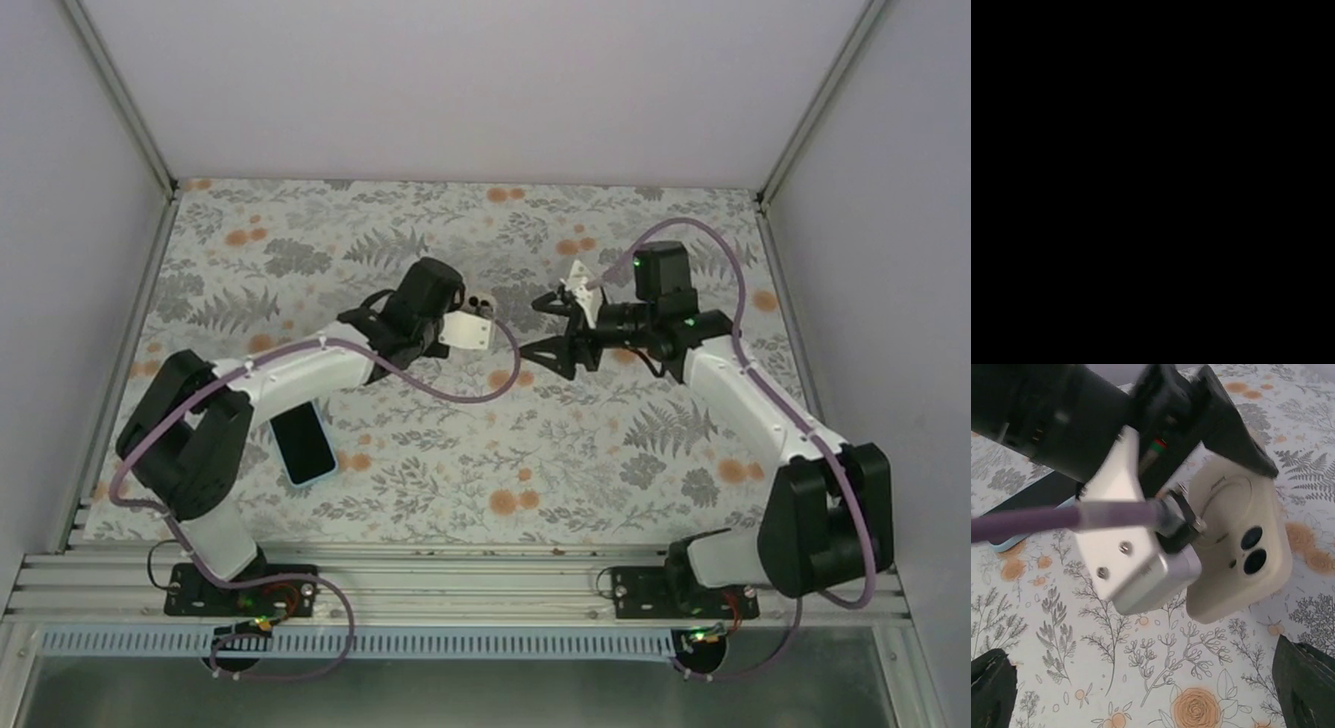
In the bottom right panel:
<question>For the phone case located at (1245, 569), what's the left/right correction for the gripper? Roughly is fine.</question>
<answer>2 inches right</answer>
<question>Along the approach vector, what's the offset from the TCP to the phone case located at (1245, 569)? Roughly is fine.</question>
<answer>~4 inches</answer>
